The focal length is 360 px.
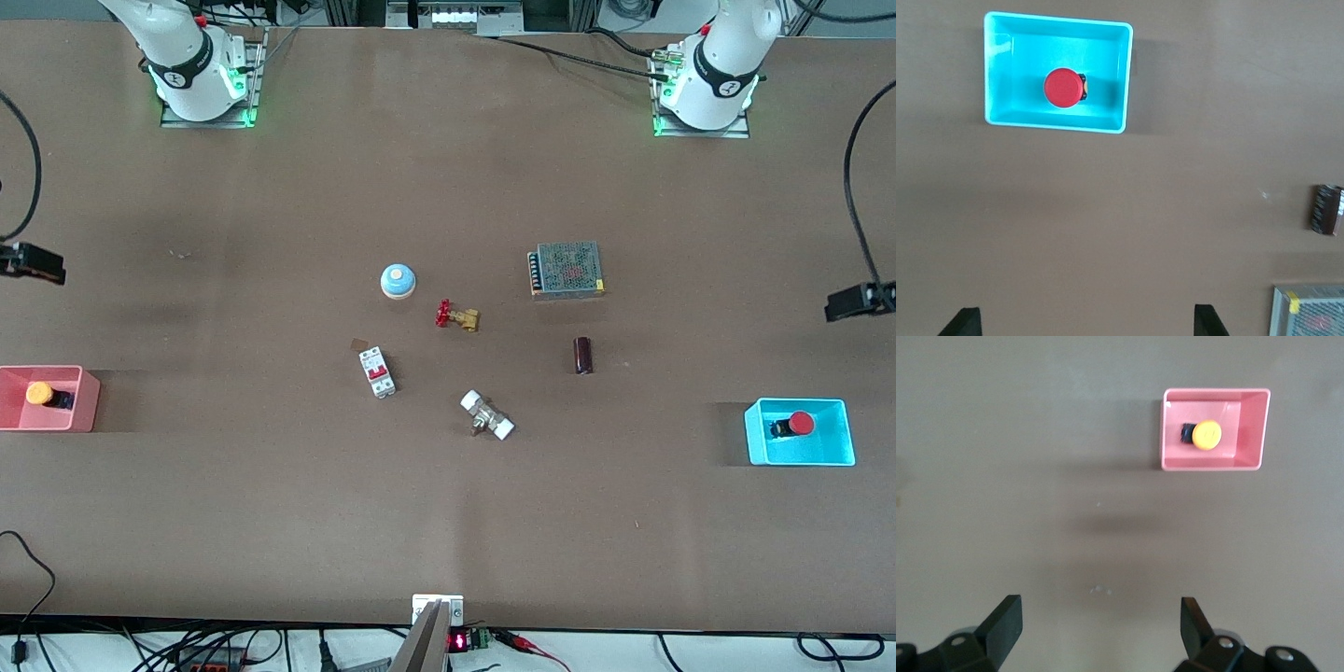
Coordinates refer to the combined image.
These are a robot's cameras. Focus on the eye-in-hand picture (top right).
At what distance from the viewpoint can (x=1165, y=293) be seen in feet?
1.630

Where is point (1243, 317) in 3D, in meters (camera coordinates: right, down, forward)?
(0.176, 0.215, 0.510)

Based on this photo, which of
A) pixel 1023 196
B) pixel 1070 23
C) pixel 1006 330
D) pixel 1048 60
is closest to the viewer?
pixel 1070 23

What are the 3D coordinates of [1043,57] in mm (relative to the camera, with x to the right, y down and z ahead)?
(-90, -129, 423)

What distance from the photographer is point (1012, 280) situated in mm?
483

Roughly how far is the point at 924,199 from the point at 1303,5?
0.517m

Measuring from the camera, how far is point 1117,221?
47.1 cm

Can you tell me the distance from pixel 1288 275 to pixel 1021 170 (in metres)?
0.389

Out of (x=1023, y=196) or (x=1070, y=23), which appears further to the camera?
(x=1023, y=196)

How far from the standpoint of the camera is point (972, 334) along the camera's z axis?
0.138 m

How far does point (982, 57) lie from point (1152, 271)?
346 millimetres

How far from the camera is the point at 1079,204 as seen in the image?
1.520 ft

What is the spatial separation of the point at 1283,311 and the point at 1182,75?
13.51 inches

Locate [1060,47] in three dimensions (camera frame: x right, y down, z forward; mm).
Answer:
(-70, -140, 422)

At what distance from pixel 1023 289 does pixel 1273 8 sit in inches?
18.60

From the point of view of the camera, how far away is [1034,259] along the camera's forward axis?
477 mm

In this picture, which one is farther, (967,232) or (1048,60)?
(967,232)

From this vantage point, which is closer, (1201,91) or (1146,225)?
(1201,91)

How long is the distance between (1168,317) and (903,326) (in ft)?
1.228

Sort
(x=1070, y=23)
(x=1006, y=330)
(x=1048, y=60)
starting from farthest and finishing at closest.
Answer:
(x=1006, y=330) → (x=1048, y=60) → (x=1070, y=23)

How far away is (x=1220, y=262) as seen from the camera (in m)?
0.490

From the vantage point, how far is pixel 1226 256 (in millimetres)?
488

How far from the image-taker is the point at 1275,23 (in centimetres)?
42.7
